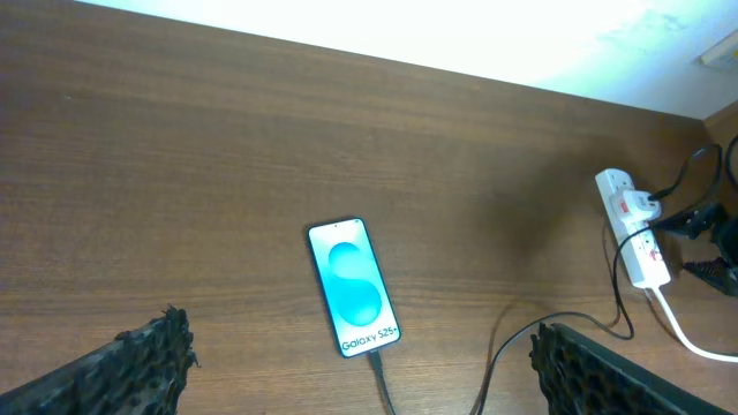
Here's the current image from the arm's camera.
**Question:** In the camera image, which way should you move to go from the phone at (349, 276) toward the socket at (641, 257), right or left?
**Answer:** Right.

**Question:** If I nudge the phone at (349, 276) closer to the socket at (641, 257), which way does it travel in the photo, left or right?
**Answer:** Right.

